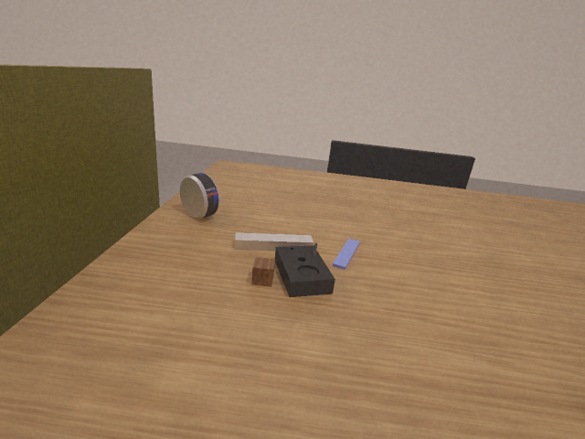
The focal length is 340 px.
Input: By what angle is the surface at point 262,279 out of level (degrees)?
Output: About 90 degrees
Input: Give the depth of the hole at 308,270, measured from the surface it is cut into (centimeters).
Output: About 0.5 centimeters
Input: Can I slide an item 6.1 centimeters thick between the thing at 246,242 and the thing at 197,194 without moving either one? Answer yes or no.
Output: Yes
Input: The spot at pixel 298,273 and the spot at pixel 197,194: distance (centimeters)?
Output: About 26.9 centimeters
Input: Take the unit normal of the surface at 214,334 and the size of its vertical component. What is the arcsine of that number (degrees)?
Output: About 90 degrees
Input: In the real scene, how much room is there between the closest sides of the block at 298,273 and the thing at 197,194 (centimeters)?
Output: About 17.0 centimeters
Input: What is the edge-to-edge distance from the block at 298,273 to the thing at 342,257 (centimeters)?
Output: About 2.6 centimeters
